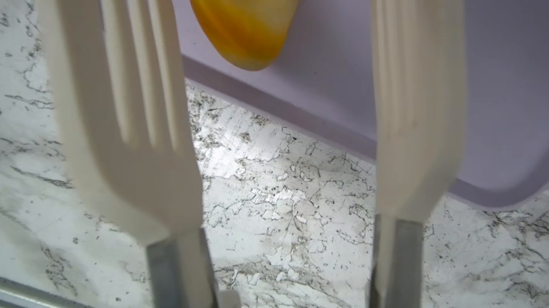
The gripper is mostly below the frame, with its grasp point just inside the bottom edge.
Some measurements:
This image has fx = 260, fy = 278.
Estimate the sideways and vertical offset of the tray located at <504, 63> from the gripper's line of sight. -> The lateral and vertical move bringing the gripper in line with the tray located at <504, 63> is 11.1 centimetres right and 6.2 centimetres up.
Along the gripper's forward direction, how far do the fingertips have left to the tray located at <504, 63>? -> For the fingertips to be even with the tray located at <504, 63>, the arm must advance 8.7 centimetres.
